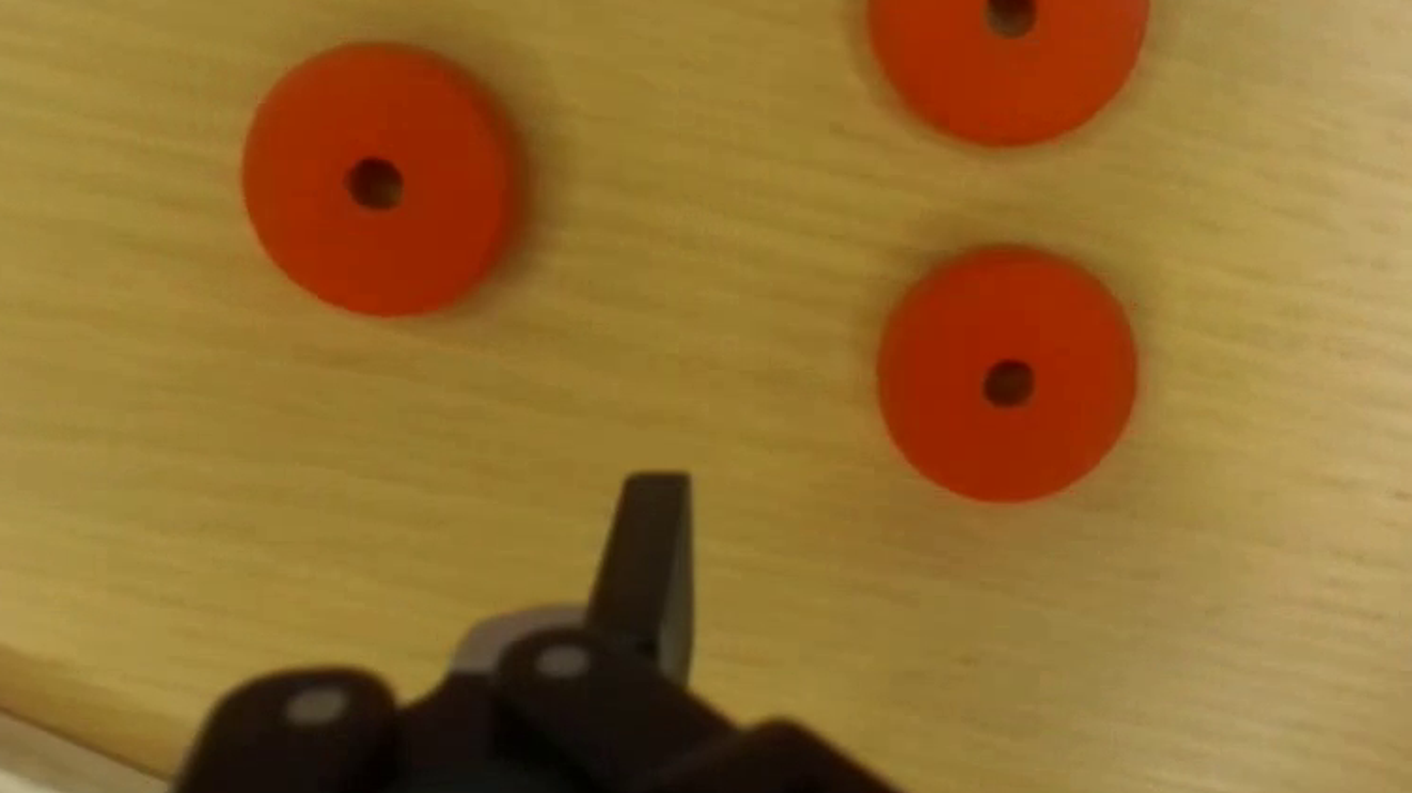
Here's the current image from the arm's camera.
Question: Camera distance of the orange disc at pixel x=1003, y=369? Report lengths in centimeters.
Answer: 19.8 cm

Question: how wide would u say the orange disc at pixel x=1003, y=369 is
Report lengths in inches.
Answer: 1.4 in

